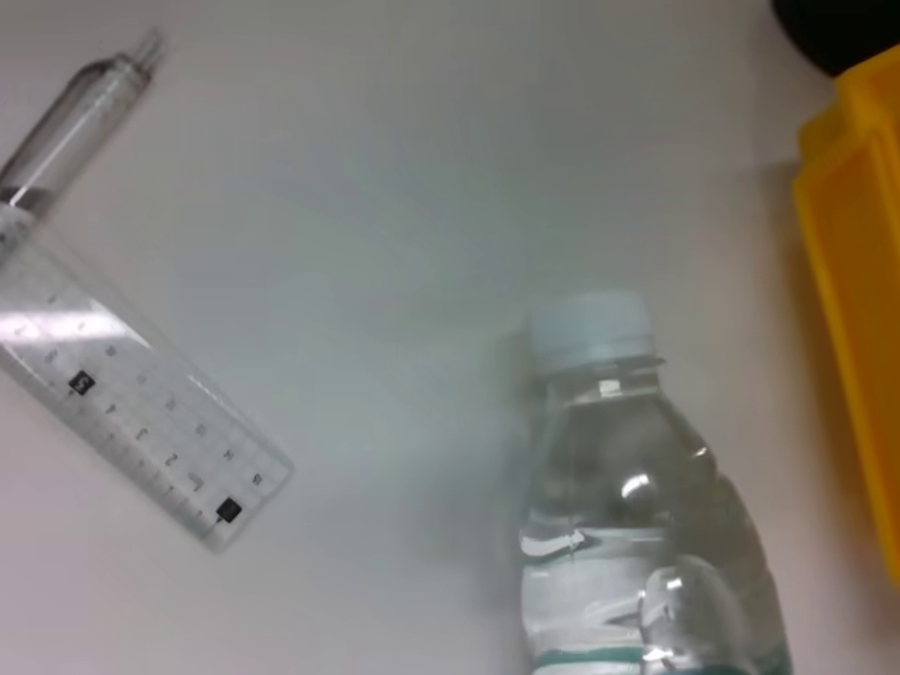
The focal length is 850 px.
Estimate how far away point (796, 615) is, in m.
0.244
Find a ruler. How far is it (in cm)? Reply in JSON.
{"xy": [142, 408], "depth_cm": 22.6}
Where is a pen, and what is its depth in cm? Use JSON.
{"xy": [71, 127], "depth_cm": 23.1}
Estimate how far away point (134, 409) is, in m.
0.225
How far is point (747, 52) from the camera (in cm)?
26.7
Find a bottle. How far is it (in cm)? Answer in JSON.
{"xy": [640, 535], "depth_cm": 20.5}
